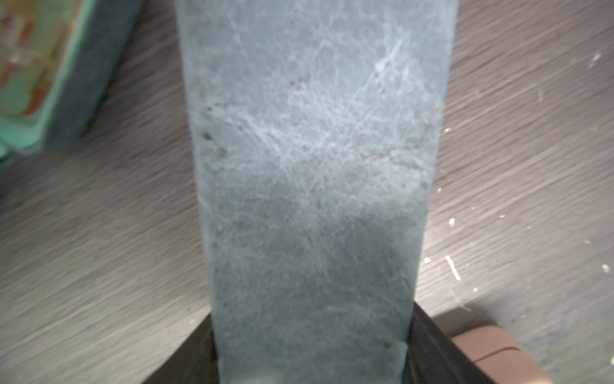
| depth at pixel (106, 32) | 0.063 m |
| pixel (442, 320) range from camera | 0.115 m |
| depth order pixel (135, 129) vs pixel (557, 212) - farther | pixel (557, 212) |
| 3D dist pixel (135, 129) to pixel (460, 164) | 0.131 m |
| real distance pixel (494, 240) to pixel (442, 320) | 0.047 m |
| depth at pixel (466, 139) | 0.092 m |
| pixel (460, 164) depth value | 0.095 m |
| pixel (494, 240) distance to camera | 0.106 m |
